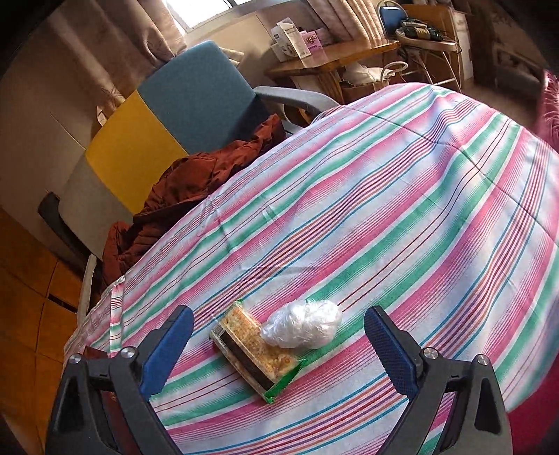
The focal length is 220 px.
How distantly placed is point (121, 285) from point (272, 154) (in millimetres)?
460

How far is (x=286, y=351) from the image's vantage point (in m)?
0.170

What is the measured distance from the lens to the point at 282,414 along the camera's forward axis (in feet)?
0.489

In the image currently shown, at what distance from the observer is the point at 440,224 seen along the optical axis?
0.568 ft

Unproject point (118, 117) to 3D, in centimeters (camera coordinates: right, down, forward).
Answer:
(-66.9, -53.3, 59.1)

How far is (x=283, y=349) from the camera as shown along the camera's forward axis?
0.563 feet

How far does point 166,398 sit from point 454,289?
0.353 m

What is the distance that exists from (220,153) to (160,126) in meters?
0.394

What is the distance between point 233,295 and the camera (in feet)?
0.812

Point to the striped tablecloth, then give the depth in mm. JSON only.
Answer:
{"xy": [401, 224], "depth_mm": 195}

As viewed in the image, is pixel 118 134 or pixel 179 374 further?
pixel 118 134

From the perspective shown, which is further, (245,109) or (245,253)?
(245,109)

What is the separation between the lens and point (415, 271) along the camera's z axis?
166mm

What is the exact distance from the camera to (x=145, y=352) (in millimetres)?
66

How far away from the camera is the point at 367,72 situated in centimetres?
61.0

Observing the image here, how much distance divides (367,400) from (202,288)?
0.240 m

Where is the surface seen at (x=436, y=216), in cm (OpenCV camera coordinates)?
(16.5, -3.0, 17.9)

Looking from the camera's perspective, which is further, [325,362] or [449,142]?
[449,142]
